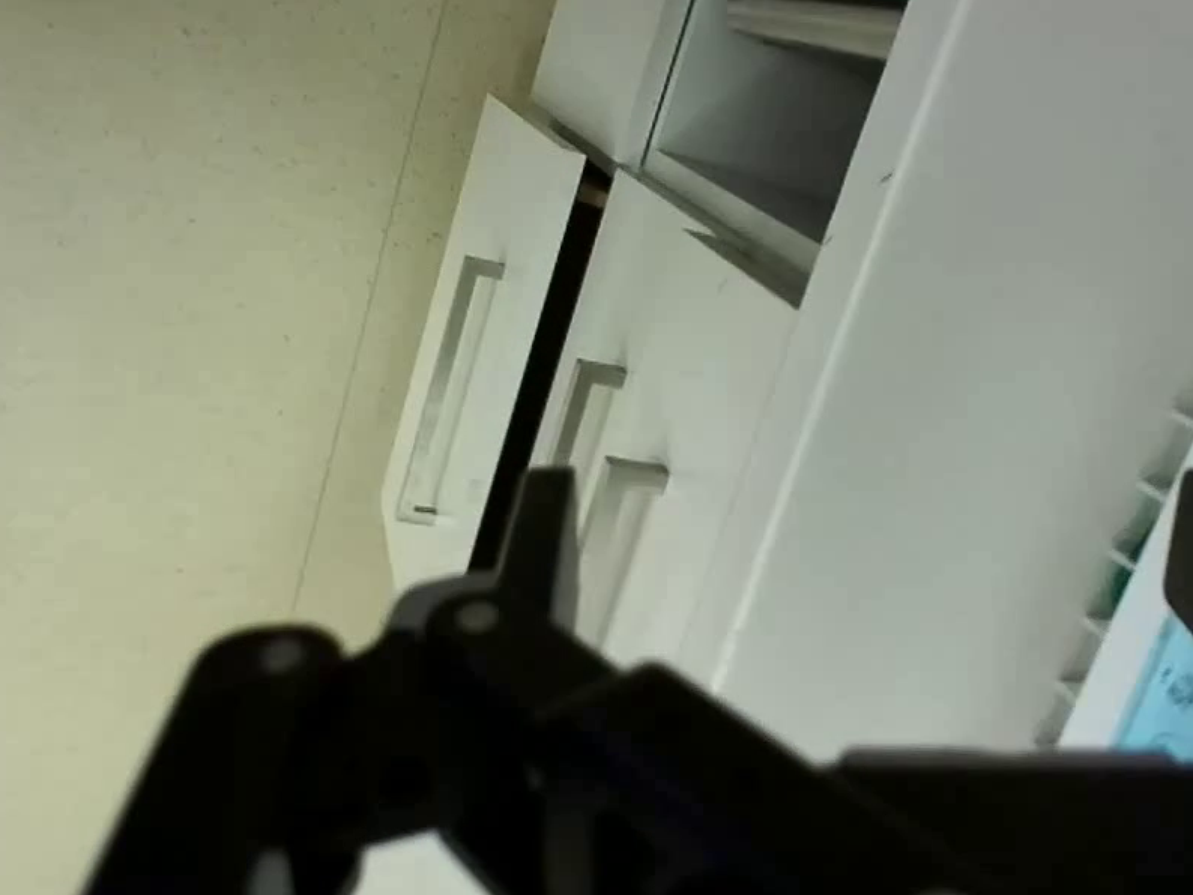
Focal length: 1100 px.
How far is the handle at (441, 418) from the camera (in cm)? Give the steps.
Physical span ≈ 24.1 cm
Endpoints: (414, 522), (483, 259)
Span in the image = √((483 − 414)² + (522 − 259)²) = 272 px
Distance = focal length × physical span ÷ span in the image = 1100 × 24.1 ÷ 272 = 97.5 cm
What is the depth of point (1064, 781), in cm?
9.3
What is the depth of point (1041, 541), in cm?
51.7
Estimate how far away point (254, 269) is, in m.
1.277
